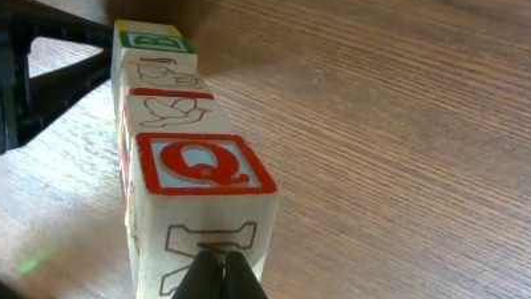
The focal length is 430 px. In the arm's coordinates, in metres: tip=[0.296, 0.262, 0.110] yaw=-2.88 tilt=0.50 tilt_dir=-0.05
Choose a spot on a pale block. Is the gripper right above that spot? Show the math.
Pale block: at (201, 189)
Where the gripper would land: (338, 128)
Gap right in the picture ≈ -0.003 m
Gap up in the picture ≈ 0.020 m, after correcting for the viewing angle (in raw pixels, the point is below the landing spot)
Picture right, in the arm's axes = (cos(yaw), sin(yaw)) = (cos(-2.88), sin(-2.88)) = (-0.966, -0.259)
Picture up, in the arm's axes = (-sin(yaw), cos(yaw)) = (0.259, -0.966)
Move = gap right · picture right + gap up · picture up = -0.003 · (-0.966, -0.259) + 0.020 · (0.259, -0.966) = (0.008, -0.019) m
New position = tip + move = (0.296, 0.262) + (0.008, -0.019) = (0.304, 0.243) m
Length of the move = √(0.008² + (-0.019)²) = 0.021 m
Lined up (within 0.02 m)? 0.021 ≥ 0.02, so no
